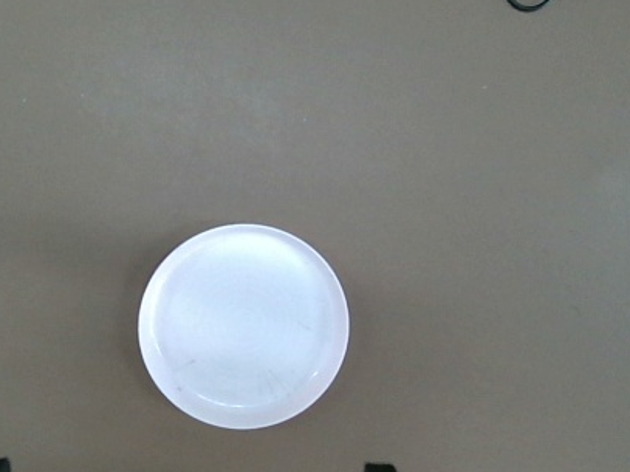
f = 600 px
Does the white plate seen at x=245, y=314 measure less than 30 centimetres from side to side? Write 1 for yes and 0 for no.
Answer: 1
